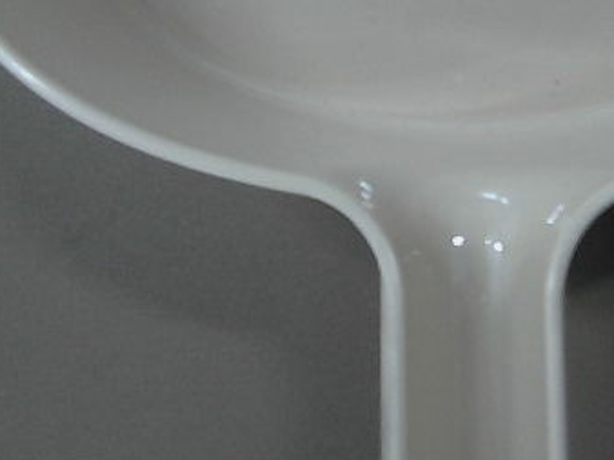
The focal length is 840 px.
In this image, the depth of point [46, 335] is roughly 23 cm.
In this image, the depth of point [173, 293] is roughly 22 cm.
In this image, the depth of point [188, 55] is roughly 19 cm.
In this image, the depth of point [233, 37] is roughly 19 cm.
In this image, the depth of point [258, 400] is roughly 22 cm.
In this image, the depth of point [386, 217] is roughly 14 cm.
